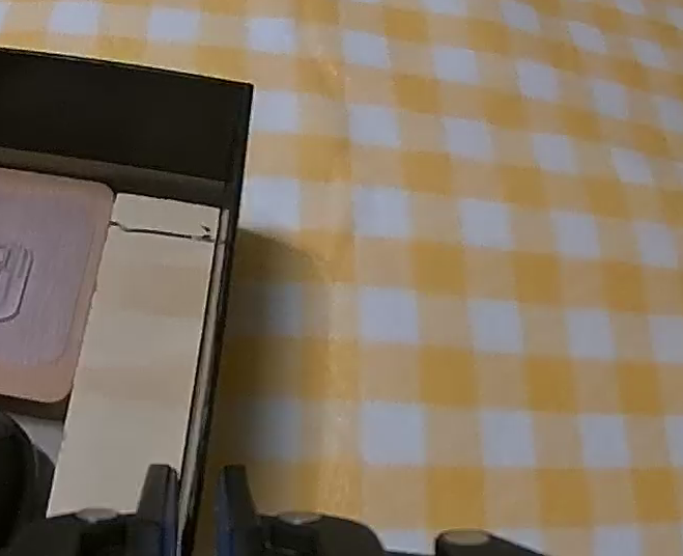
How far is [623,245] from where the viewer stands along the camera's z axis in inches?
11.49

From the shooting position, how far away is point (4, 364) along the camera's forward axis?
0.638ft

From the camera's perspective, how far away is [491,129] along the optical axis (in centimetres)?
30.1

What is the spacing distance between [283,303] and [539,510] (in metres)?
0.106

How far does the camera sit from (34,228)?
21.4 centimetres

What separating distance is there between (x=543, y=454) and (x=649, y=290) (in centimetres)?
8.6

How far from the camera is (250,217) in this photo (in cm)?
25.5

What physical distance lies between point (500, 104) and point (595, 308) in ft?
0.305

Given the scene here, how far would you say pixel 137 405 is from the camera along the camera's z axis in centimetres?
19.7

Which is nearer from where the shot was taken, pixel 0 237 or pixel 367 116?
pixel 0 237

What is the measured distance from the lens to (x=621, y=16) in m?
0.366

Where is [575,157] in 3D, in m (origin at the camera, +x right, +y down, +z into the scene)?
(0.098, -0.049, 0.307)

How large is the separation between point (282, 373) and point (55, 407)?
0.228 ft

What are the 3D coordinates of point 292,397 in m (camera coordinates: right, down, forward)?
(-0.014, 0.036, 0.230)

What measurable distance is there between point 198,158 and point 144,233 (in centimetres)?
2.8

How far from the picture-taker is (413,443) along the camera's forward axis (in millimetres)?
233

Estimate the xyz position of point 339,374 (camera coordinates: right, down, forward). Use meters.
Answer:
(0.000, 0.030, 0.238)

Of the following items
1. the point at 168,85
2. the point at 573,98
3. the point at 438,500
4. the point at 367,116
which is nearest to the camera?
the point at 168,85

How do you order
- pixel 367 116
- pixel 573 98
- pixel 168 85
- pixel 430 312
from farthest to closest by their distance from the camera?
pixel 573 98
pixel 367 116
pixel 430 312
pixel 168 85

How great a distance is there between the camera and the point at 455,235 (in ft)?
0.893

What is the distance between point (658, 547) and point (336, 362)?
12.9cm

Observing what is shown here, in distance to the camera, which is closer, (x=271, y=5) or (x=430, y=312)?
(x=430, y=312)

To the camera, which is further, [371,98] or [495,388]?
[371,98]
